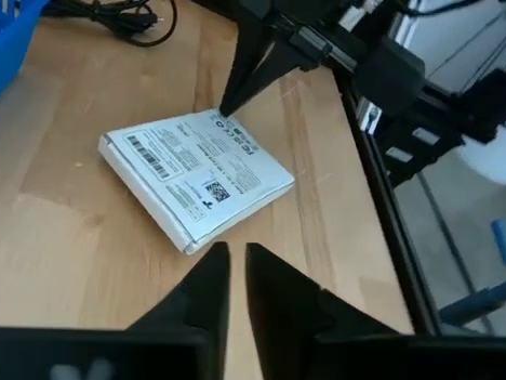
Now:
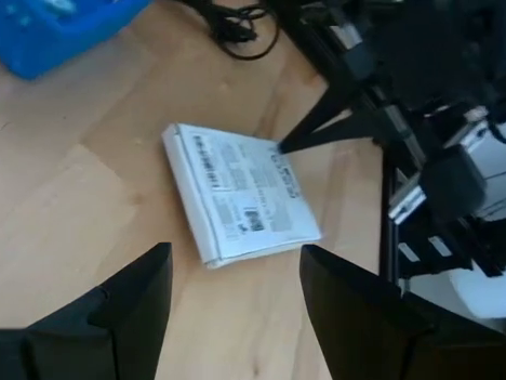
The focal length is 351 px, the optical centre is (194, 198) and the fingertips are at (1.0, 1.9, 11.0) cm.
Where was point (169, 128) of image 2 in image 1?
[100, 140]
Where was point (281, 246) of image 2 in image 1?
[256, 203]
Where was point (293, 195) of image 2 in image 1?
[251, 151]
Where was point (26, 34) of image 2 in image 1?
out of view
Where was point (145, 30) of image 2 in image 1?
[45, 59]
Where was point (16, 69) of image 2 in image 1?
out of view
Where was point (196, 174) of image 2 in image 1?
[141, 173]
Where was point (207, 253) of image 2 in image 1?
[180, 242]
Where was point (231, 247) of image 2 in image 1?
[201, 227]
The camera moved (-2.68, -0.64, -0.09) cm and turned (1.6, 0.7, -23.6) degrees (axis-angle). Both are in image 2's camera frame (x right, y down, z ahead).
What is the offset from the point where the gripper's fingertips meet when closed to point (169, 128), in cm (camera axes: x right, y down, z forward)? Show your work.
Match in image 1: (100, 140)
Lens distortion: small
With the camera's turn undone = (100, 140) rotated by (-1.6, -0.7, 23.6) degrees = (125, 116)
Parallax in x = 125 - 169 = -44 px
Pixels from centre = 125 - 194 = -69 px
Depth = (focal length · move right - pixels from centre · move ahead) / parallax = (351 · (-2.68) - (-69) · (-0.09)) / (-44) = (-940.68 - 6.21) / (-44) = -946.89 / (-44) = 21.5 cm
Right of the camera = (x - centre x) · depth / focal length = (169 - 194) · 21.5 / 351 = -1.5 cm
Down from the camera = (y - centre y) · depth / focal length = (128 - 198) · 21.5 / 351 = -4.3 cm
Offset = (right, down, depth) - fingertips = (-1.5, -4.3, 21.5) - (1.0, 1.9, 11.0) = (-2.5, -6.2, 10.5) cm
Between the fingers? no
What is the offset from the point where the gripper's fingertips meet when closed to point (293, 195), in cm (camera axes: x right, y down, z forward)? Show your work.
Match in image 1: (251, 151)
Lens distortion: small
With the camera's turn undone = (251, 151) rotated by (-1.6, -0.7, 23.6) degrees = (259, 186)
Parallax in x = 259 - 293 = -34 px
Pixels from centre = 259 - 194 = 65 px
Depth = (focal length · move right - pixels from centre · move ahead) / parallax = (351 · (-2.68) - 65 · (-0.09)) / (-34) = (-940.68 - (-5.85)) / (-34) = -934.83 / (-34) = 27.5 cm
Right of the camera = (x - centre x) · depth / focal length = (293 - 194) · 27.5 / 351 = 7.8 cm
Down from the camera = (y - centre y) · depth / focal length = (195 - 198) · 27.5 / 351 = -0.2 cm
Offset = (right, down, depth) - fingertips = (7.8, -0.2, 27.5) - (1.0, 1.9, 11.0) = (6.8, -2.1, 16.5) cm
Between the fingers? no
